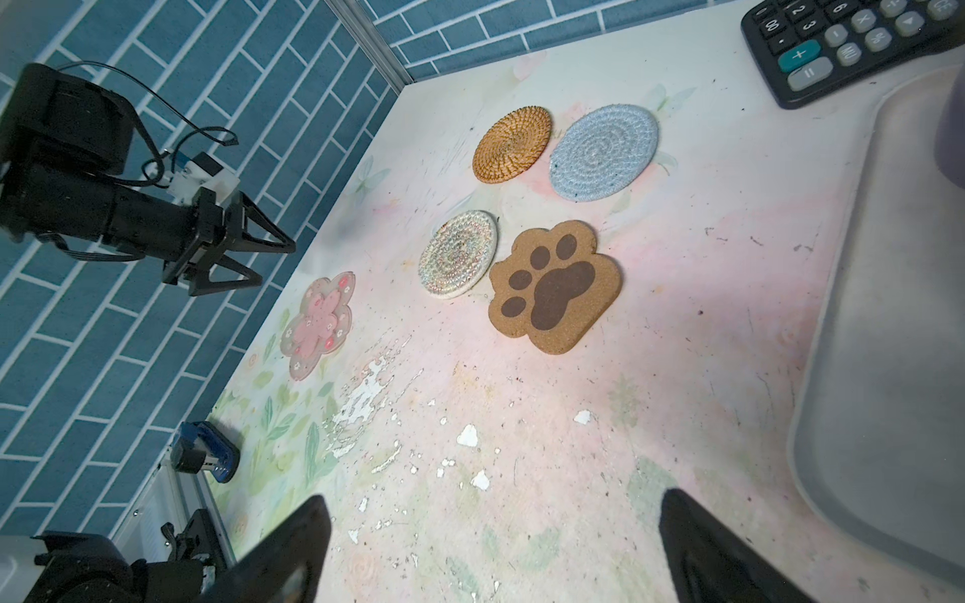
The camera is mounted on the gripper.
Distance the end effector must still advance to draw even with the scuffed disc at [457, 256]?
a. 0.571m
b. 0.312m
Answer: b
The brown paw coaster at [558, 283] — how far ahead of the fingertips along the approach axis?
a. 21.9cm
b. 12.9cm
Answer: a
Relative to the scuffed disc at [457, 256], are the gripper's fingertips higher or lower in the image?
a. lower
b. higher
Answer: a
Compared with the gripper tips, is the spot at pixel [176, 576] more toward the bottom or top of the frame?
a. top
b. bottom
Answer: b
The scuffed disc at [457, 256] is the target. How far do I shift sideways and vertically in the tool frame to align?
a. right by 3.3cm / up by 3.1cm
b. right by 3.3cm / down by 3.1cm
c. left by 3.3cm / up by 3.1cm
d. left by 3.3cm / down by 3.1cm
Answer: d
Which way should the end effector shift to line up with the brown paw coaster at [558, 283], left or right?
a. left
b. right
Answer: b
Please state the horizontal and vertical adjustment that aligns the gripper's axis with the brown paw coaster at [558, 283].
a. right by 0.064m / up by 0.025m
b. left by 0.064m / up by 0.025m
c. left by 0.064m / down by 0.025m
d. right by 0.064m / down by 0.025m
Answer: d
